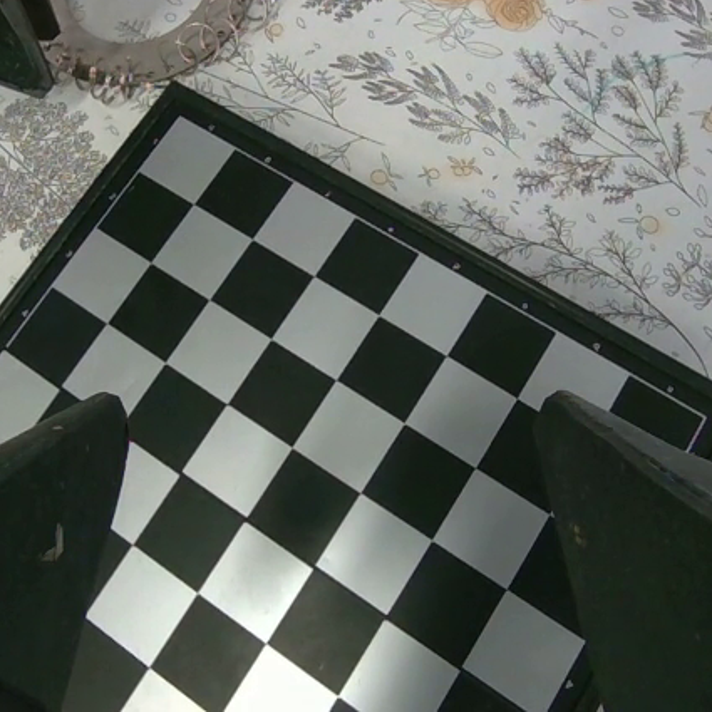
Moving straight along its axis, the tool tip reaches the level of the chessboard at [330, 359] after 4 in.
